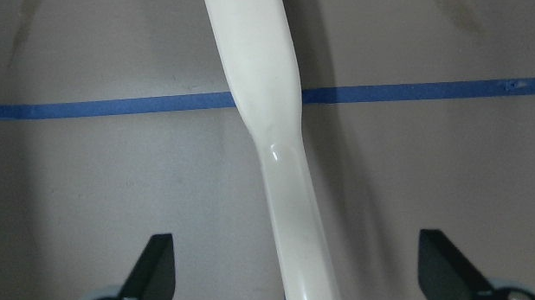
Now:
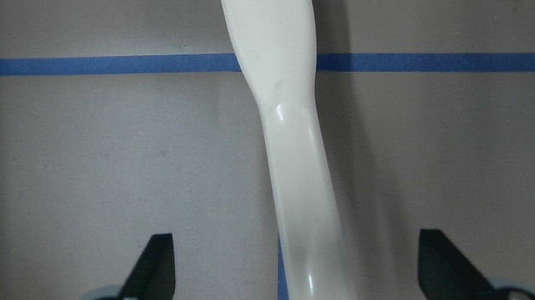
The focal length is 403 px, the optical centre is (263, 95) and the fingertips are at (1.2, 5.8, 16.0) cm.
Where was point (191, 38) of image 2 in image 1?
[198, 80]
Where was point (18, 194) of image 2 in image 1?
[58, 219]
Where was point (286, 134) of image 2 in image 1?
[279, 170]
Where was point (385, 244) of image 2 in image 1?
[375, 251]
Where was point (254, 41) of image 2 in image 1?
[249, 92]
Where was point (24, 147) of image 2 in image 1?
[61, 179]
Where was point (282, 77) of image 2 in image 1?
[273, 121]
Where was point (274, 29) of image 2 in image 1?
[265, 81]
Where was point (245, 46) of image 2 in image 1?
[241, 96]
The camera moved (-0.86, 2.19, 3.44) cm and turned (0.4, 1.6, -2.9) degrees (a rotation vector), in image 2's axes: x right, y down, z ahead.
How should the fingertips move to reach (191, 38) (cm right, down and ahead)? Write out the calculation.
Same point in image 1: (198, 80)
Lens distortion: small
Without the rotation = (198, 80) rotated by (-0.4, -1.6, 2.9) degrees = (187, 79)
Shift in y = 79 - 38 = 41 px
Pixels from centre = 79 - 95 = -16 px
Depth = (focal length · move down - pixels from centre · move ahead) / shift = (403 · 2.19 - (-16) · 3.44) / 41 = (882.57 - (-55.04)) / 41 = 937.61 / 41 = 22.9 cm
Right of the camera = (x - centre x) · depth / focal length = (191 - 263) · 22.9 / 403 = -4.1 cm
Down from the camera = (y - centre y) · depth / focal length = (38 - 95) · 22.9 / 403 = -3.2 cm
From the fingertips = (right, down, depth) - fingertips = (-4.1, -3.2, 22.9) - (1.2, 5.8, 16.0) = (-5.3, -9.0, 6.9) cm
Between the fingers? no
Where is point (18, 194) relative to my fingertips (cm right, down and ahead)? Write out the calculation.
Same point in image 1: (58, 219)
Lens distortion: small
Without the rotation = (58, 219) rotated by (-0.4, -1.6, 2.9) degrees = (37, 213)
Shift in x = 37 - 18 = 19 px
Pixels from centre = 37 - 263 = -226 px
Depth = (focal length · move right - pixels from centre · move ahead) / shift = (403 · (-0.86) - (-226) · 3.44) / 19 = (-346.58 - (-777.44)) / 19 = 430.86 / 19 = 22.7 cm
Right of the camera = (x - centre x) · depth / focal length = (18 - 263) · 22.7 / 403 = -13.8 cm
Down from the camera = (y - centre y) · depth / focal length = (194 - 95) · 22.7 / 403 = 5.6 cm
From the fingertips = (right, down, depth) - fingertips = (-13.8, 5.6, 22.7) - (1.2, 5.8, 16.0) = (-15.0, -0.2, 6.7) cm
Between the fingers? no
